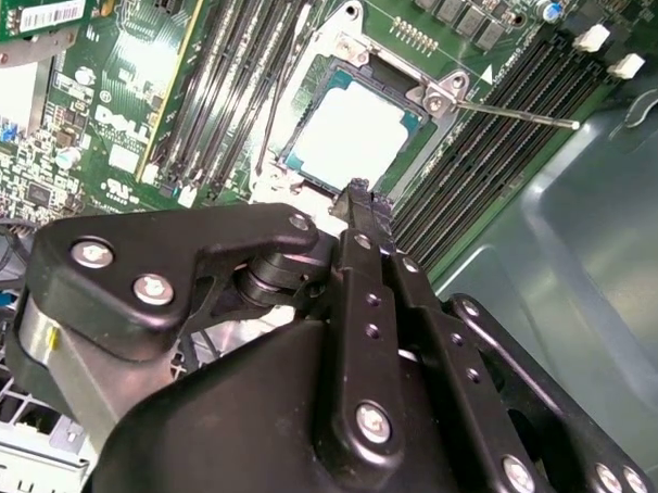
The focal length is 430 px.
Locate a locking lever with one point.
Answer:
(517, 114)

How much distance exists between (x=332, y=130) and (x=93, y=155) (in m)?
0.12

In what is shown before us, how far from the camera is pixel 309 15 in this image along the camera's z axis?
177 millimetres

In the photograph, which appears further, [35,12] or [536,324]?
[536,324]

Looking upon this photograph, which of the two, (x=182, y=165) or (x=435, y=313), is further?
(x=182, y=165)

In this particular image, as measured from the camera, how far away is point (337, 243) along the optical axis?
12.2cm

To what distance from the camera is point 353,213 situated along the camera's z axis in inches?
5.60

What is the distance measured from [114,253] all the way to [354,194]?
96mm

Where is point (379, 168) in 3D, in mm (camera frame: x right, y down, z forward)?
(24, -38, 209)

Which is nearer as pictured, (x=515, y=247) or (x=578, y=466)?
(x=578, y=466)

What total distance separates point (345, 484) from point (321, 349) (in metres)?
0.03

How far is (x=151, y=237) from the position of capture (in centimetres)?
8.1

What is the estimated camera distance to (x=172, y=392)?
0.06 m

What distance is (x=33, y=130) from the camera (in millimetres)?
206

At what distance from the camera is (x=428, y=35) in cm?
18.2

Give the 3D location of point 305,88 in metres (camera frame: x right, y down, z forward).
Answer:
(-0.011, -0.072, 0.195)

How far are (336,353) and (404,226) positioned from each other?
16.9cm

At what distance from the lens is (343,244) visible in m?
0.11
